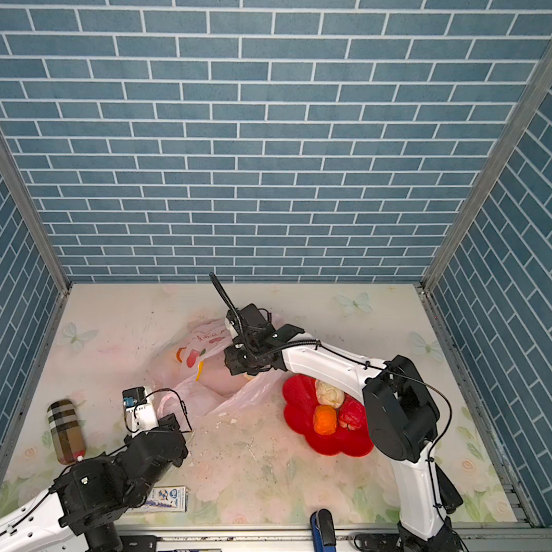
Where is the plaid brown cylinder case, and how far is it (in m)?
(62, 414), 0.912 m
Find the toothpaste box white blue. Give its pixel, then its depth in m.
(165, 498), 0.811 m
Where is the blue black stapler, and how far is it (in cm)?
(321, 520), 75.4 cm
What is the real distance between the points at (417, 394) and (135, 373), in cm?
71.0
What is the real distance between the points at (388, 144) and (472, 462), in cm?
77.1
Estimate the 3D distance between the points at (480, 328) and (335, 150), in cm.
60.9
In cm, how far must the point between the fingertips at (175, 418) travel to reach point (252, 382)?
17.8
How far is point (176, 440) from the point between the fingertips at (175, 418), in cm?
19.0
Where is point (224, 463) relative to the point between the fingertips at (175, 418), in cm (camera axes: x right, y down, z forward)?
9.6, 13.4, 11.3
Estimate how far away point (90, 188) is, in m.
1.005
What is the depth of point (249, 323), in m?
0.755
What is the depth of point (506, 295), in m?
0.929
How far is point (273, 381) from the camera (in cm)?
84.2
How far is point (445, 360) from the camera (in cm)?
106.8
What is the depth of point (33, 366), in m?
1.093
